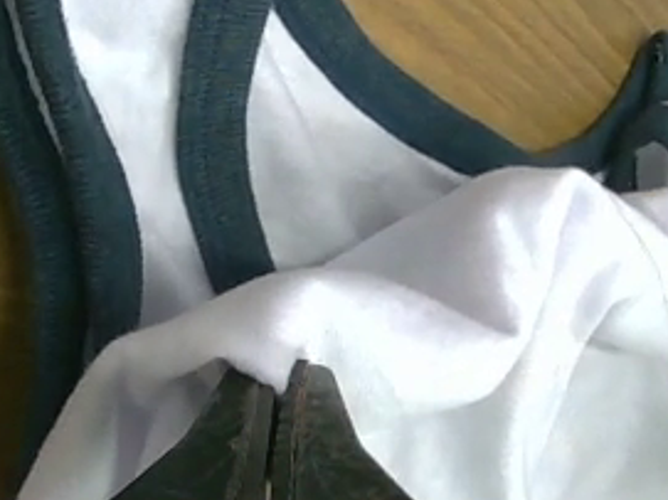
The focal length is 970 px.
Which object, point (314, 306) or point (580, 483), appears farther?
point (580, 483)

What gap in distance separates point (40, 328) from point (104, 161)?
0.033m

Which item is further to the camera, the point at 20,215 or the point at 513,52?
the point at 513,52

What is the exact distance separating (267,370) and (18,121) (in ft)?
0.219

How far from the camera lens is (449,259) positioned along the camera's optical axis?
18.9 centimetres

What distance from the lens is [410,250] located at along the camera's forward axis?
7.66 inches

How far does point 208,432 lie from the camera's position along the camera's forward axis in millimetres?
110

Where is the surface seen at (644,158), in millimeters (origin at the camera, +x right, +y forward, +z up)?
(96, 299, 28)

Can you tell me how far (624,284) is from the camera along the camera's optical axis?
21.6cm

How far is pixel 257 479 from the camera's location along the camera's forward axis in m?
0.097

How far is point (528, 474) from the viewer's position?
210 millimetres

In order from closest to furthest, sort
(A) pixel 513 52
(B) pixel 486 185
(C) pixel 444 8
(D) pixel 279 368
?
(D) pixel 279 368, (B) pixel 486 185, (C) pixel 444 8, (A) pixel 513 52

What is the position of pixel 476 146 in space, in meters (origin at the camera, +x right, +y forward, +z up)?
(0.037, 0.255, 0.027)

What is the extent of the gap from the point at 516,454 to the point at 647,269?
0.178ft

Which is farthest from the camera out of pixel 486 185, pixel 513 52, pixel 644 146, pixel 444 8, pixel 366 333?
pixel 644 146

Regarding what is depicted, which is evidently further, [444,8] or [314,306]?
[444,8]

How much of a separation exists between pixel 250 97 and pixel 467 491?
95mm

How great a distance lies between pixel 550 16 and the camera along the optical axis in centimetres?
28.2

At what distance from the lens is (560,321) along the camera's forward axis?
7.98 inches

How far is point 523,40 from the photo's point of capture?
0.275 meters

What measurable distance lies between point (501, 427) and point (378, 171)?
2.72 inches

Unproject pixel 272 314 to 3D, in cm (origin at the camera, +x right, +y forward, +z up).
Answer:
(-0.9, 14.8, -1.0)

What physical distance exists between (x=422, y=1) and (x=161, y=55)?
0.277 ft
